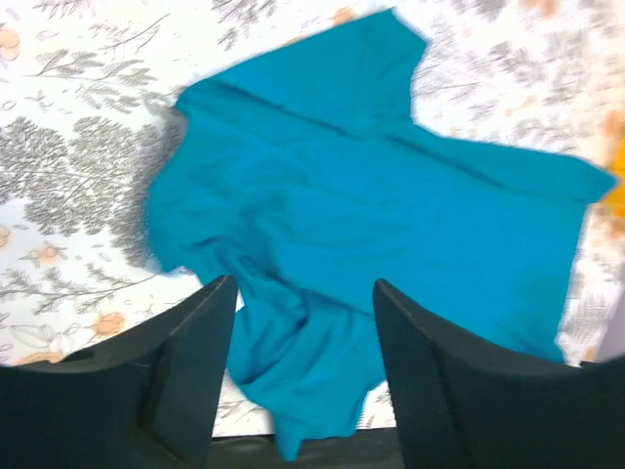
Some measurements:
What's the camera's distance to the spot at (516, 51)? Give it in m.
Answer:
0.413 m
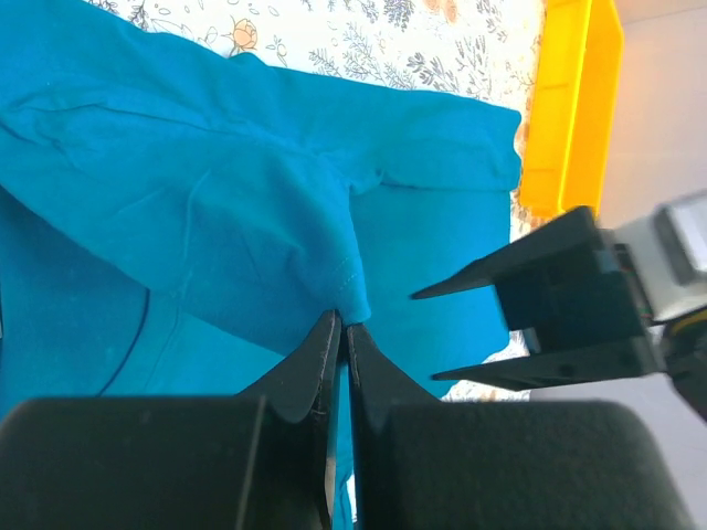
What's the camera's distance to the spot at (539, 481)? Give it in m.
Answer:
0.029 m
